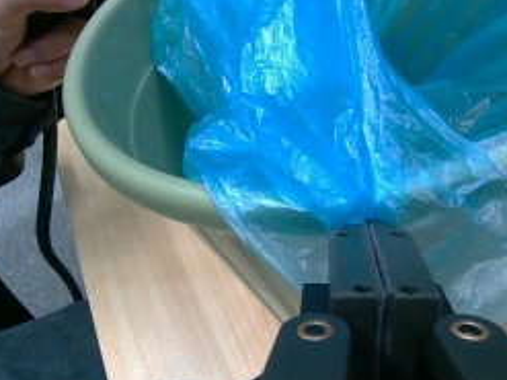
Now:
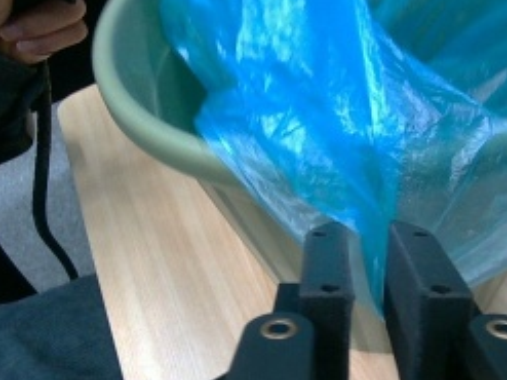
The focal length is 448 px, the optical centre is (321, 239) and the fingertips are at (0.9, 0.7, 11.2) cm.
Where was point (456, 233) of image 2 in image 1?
[457, 263]
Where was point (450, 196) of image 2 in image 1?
[447, 228]
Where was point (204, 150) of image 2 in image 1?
[188, 191]
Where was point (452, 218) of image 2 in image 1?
[451, 250]
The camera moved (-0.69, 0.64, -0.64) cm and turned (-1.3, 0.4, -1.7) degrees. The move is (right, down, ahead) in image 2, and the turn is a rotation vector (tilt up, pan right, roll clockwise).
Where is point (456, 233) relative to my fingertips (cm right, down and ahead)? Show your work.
Same point in image 1: (457, 263)
Lens distortion: small
Corrected for the turn = (457, 263) rotated by (1.3, -0.4, 1.7) degrees = (453, 257)
Shift in y = 257 − 233 = 24 px
Pixels from centre = 257 − 239 = 18 px
Depth = (focal length × move down − pixels from centre × move ahead) / shift = (448 × 0.64 − 18 × (-0.64)) / 24 = (286.72 − (-11.52)) / 24 = 298.24 / 24 = 12.4 cm
Right of the camera = (x − centre x) × depth / focal length = (456 − 321) × 12.4 / 448 = 3.7 cm
Down from the camera = (y − centre y) × depth / focal length = (233 − 239) × 12.4 / 448 = -0.2 cm
From the fingertips = (right, down, depth) − fingertips = (3.7, -0.2, 12.4) − (0.9, 0.7, 11.2) = (2.8, -0.9, 1.2) cm
Is that point where the fingertips would close? maybe
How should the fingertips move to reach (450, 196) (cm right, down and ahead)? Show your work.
Same point in image 1: (447, 228)
Lens distortion: small
Corrected for the turn = (447, 228) rotated by (1.3, -0.4, 1.7) degrees = (444, 222)
Shift in y = 222 − 196 = 26 px
Pixels from centre = 222 − 239 = -17 px
Depth = (focal length × move down − pixels from centre × move ahead) / shift = (448 × 0.64 − (-17) × (-0.64)) / 26 = (286.72 − 10.88) / 26 = 275.84 / 26 = 10.6 cm
Right of the camera = (x − centre x) × depth / focal length = (450 − 321) × 10.6 / 448 = 3.1 cm
Down from the camera = (y − centre y) × depth / focal length = (196 − 239) × 10.6 / 448 = -1.0 cm
From the fingertips = (right, down, depth) − fingertips = (3.1, -1.0, 10.6) − (0.9, 0.7, 11.2) = (2.2, -1.7, -0.6) cm
Is that point where the fingertips would close? no
